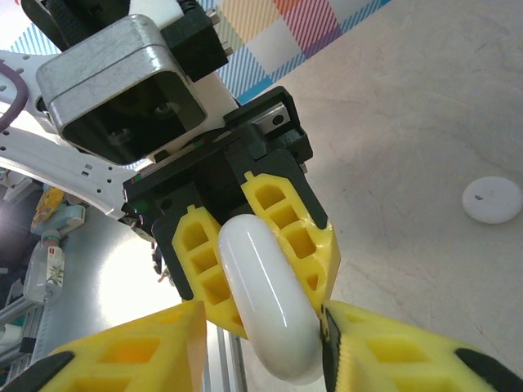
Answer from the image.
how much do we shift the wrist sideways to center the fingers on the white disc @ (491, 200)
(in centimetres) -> That's 22.7 centimetres to the right.
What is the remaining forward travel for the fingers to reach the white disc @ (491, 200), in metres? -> 0.211 metres forward.
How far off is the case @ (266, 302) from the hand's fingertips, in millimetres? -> I estimate 4 millimetres.
